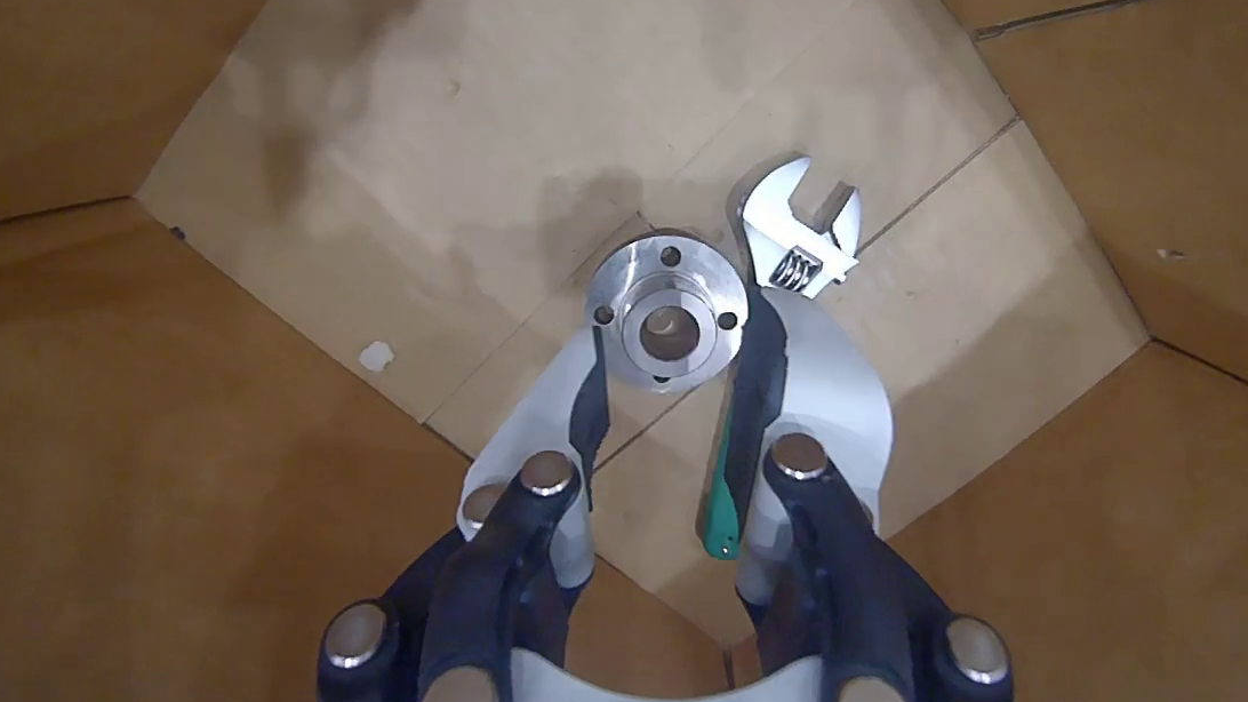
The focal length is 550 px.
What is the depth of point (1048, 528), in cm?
19.2
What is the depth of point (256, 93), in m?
0.157
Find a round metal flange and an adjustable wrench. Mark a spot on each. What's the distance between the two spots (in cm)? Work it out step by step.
Round metal flange: at (664, 313), depth ~ 17.8 cm
Adjustable wrench: at (798, 233), depth ~ 17.8 cm
Gap in the image plane ~ 5.1 cm
Depth gap = 17.8 - 17.8 = 0.0 cm
Total distance = sqrt(gap in the image plane**2 + depth gap**2) = sqrt(5.1**2 + 0.0**2) = 5.1 cm
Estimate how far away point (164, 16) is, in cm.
12.1
